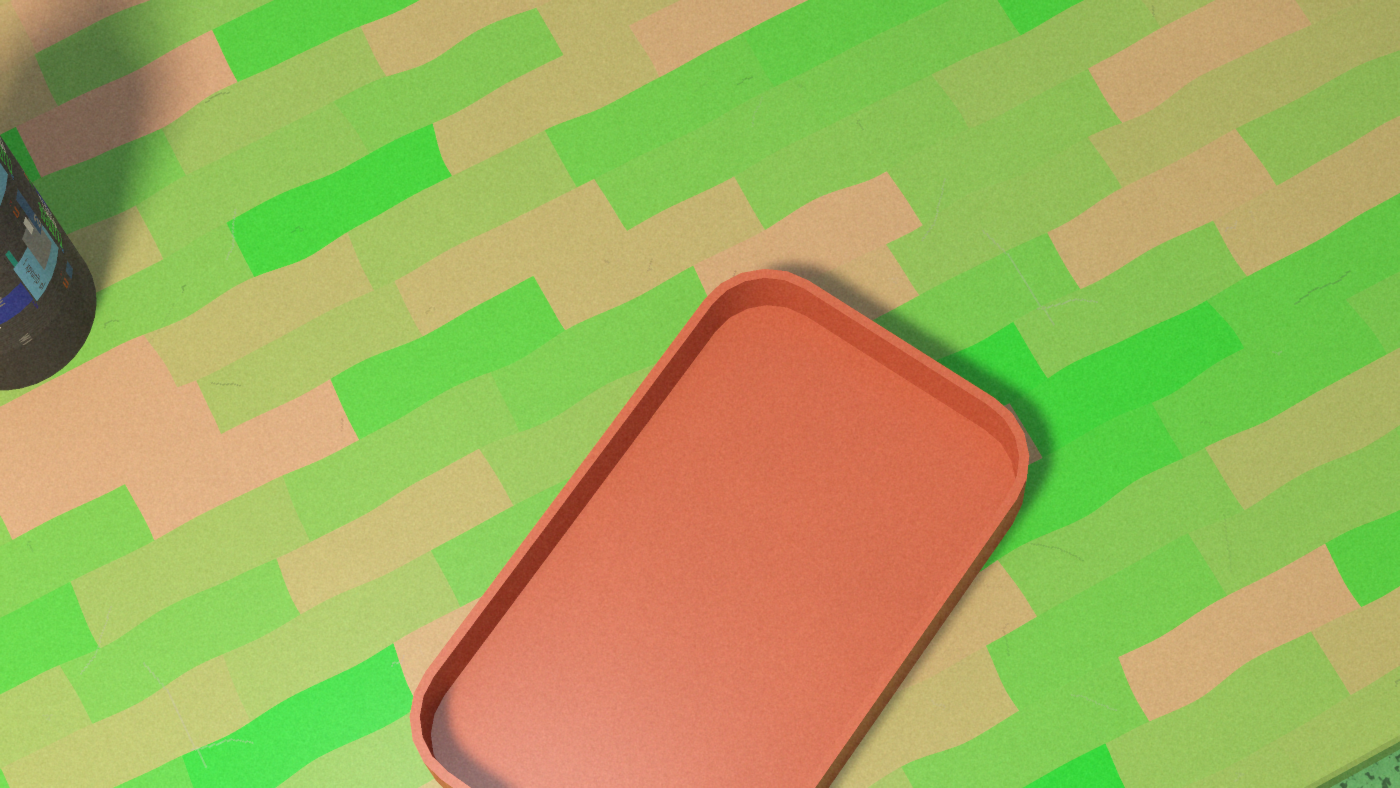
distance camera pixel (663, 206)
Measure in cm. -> Approximately 124.7 centimeters.
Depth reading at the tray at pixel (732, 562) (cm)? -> I'd say 118.8 centimeters.
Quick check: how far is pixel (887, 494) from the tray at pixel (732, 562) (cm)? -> I'd say 7.1 centimeters.
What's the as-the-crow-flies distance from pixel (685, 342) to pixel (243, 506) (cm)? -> I'd say 20.0 centimeters.
